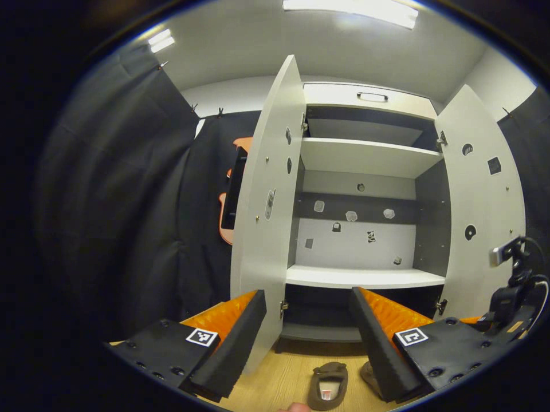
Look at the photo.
Measured in 3D, the distance from the point at (x=212, y=106) to the point at (x=376, y=148) is 146.6 cm.
The point at (x=212, y=106) is at a depth of 134.0 cm.
Between the point at (x=262, y=236) and the point at (x=376, y=148), the more distant from the lens is the point at (x=376, y=148).
The z-distance from the camera to the point at (x=391, y=236) is 62.7 cm.
Looking at the point at (x=162, y=162) and the point at (x=419, y=205), what sits nearer the lens is the point at (x=419, y=205).
The range from the camera to the point at (x=158, y=252) is 84.2 cm.
